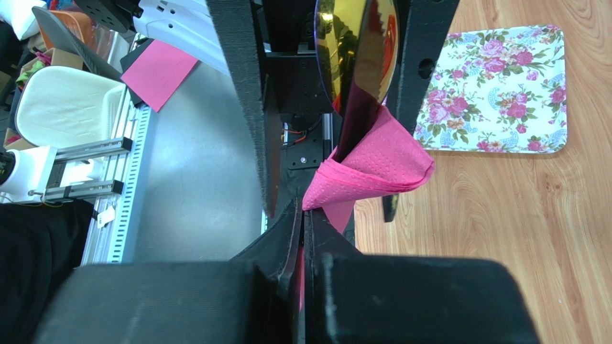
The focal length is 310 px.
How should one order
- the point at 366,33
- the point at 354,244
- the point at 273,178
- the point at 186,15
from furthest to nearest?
the point at 354,244
the point at 186,15
the point at 273,178
the point at 366,33

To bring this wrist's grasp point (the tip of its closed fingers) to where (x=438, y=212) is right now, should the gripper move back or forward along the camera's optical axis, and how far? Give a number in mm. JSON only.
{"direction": "forward", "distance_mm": 309}

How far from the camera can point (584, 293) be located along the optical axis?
0.369 metres

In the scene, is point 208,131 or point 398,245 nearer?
point 398,245

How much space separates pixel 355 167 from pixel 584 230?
442 mm

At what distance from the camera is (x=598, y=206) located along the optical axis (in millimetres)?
390

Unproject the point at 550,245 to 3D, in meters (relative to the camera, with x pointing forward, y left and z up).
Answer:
(0.396, -0.322, -0.097)

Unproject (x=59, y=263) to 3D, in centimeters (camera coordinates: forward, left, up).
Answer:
(74.0, 58.9, -22.4)

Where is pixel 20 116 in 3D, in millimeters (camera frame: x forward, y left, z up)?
(1065, 983, 189)

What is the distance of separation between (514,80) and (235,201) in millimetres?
513

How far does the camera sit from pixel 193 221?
61.9 cm

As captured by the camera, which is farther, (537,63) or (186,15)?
(537,63)

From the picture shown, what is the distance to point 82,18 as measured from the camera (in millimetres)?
2113

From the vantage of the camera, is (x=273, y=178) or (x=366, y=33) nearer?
(x=366, y=33)

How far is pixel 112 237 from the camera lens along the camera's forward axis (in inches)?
27.04

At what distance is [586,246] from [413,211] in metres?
0.208

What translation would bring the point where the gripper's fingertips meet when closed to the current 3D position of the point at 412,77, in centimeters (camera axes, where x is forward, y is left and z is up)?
(0.1, -5.5, 6.3)

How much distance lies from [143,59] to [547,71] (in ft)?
2.949

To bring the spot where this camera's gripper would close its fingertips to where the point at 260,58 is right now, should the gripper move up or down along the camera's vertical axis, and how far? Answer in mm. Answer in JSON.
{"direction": "up", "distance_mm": 74}

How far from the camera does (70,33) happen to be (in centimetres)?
123.3

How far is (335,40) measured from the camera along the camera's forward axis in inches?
4.25

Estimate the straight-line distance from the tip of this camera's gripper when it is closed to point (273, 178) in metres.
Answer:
0.032

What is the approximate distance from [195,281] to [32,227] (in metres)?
0.951

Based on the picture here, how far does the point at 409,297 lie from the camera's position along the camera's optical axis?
31 mm

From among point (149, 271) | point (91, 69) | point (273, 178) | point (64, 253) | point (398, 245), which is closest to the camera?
point (149, 271)

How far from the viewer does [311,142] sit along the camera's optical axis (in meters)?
0.566
